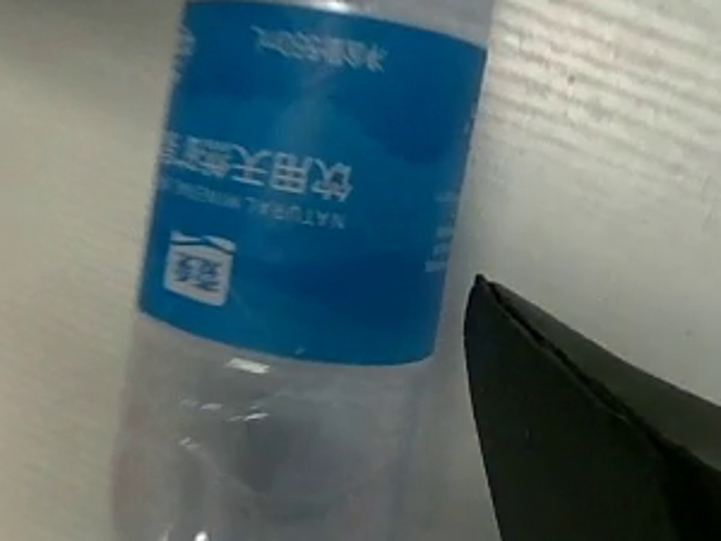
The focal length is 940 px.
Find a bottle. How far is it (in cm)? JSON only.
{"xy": [332, 39], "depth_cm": 17.5}
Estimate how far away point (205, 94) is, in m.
0.186
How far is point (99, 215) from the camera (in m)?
0.251
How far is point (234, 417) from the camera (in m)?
0.192
